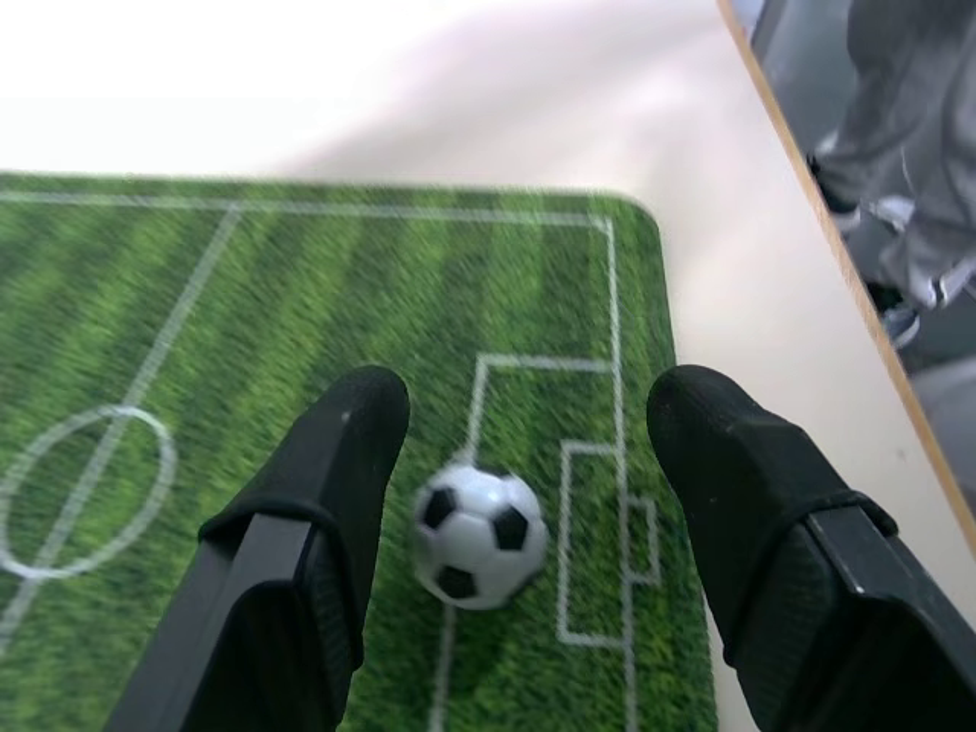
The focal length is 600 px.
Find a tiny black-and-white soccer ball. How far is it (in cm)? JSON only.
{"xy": [479, 529], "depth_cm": 9.7}
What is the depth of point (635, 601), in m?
0.10
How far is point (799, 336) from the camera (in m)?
0.14
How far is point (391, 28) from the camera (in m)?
0.26
